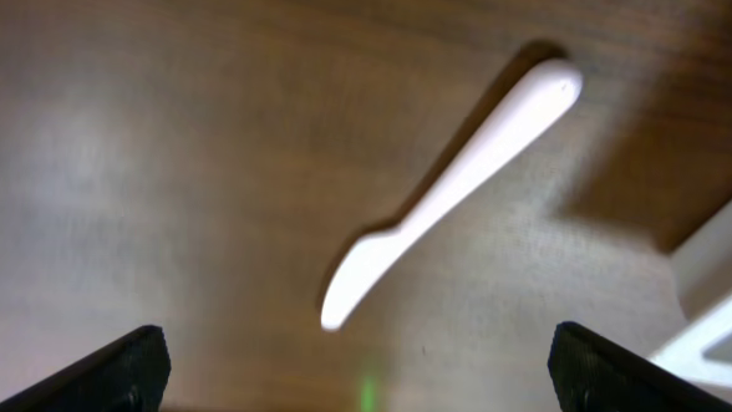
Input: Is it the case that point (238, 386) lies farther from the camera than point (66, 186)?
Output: Yep.
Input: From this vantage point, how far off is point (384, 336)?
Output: ~24.6 centimeters.
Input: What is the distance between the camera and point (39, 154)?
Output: ~16.5 centimeters.
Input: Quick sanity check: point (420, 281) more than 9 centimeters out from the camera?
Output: Yep.
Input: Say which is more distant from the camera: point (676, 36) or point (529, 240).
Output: Point (529, 240).
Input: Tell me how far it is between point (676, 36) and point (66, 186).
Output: ~24.4 centimeters.
